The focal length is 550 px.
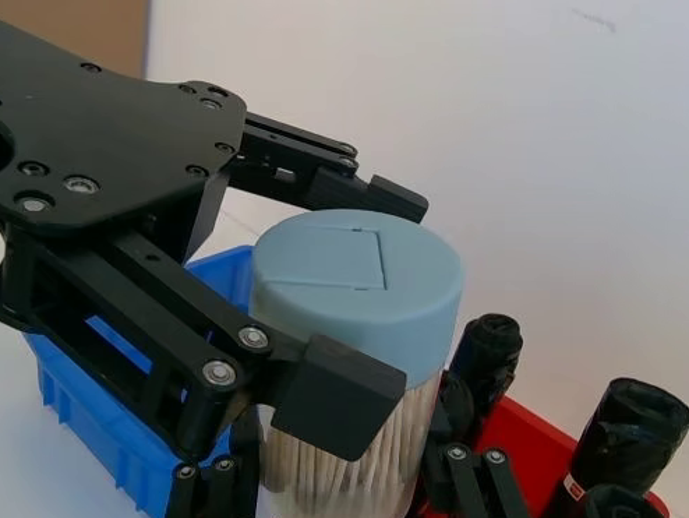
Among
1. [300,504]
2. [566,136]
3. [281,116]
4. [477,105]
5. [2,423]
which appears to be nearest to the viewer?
[300,504]

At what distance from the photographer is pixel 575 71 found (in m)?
0.45

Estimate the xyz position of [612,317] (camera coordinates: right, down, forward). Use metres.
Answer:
(0.228, 0.050, 0.474)

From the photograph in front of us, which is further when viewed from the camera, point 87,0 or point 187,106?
point 87,0

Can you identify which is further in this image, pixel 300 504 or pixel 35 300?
pixel 300 504

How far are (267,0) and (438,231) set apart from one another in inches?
13.10

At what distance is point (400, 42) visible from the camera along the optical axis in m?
0.53

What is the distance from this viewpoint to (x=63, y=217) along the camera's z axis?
8.9cm

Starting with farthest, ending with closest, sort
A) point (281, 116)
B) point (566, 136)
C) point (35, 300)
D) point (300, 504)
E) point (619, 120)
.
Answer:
point (281, 116) > point (566, 136) > point (619, 120) > point (300, 504) > point (35, 300)

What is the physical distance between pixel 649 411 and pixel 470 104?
30.1 centimetres

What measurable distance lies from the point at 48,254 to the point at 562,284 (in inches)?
18.61

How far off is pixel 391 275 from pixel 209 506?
68mm

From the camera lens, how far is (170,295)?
93mm

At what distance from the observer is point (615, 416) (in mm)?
322

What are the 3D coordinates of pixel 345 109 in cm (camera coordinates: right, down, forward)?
(0.1, -16.2, 59.2)

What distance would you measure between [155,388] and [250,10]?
641 millimetres

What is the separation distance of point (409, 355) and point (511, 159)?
0.42 m

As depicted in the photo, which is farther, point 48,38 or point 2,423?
point 48,38

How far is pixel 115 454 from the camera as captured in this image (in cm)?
35.2

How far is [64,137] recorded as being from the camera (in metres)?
0.10

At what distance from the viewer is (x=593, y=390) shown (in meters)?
0.50

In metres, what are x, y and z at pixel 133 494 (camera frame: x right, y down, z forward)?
(-0.140, 0.156, 0.360)

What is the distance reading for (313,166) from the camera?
162 millimetres
